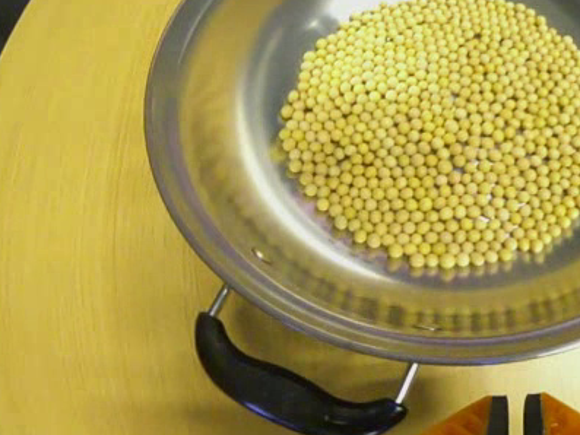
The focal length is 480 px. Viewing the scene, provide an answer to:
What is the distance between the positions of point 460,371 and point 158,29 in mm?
318

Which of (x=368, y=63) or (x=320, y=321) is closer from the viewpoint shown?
(x=320, y=321)

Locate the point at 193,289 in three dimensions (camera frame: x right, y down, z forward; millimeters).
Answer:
(-54, 42, 247)

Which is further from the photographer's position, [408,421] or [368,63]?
[368,63]

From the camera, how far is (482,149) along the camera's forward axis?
21.6 centimetres

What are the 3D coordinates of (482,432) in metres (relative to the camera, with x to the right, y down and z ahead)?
(0.045, 0.068, 0.110)

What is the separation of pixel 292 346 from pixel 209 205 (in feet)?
0.268

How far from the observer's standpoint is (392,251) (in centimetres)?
21.2

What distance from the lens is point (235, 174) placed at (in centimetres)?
22.7

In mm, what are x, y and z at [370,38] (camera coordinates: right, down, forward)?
(39, -114, 251)

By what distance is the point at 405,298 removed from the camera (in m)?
0.192

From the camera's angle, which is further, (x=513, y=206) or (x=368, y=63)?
(x=368, y=63)

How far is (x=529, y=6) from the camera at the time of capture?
225 mm

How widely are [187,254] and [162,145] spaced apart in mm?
75

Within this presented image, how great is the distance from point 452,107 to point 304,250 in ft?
0.365

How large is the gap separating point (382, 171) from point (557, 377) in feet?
0.462

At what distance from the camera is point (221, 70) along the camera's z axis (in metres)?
0.238

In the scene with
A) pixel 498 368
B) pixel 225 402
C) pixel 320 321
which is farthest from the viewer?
pixel 225 402

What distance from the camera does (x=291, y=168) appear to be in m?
0.239

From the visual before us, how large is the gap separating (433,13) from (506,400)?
9.18 inches

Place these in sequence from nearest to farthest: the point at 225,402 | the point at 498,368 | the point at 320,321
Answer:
1. the point at 320,321
2. the point at 498,368
3. the point at 225,402

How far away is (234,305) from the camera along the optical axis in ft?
0.772

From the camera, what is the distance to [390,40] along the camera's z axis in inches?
9.73
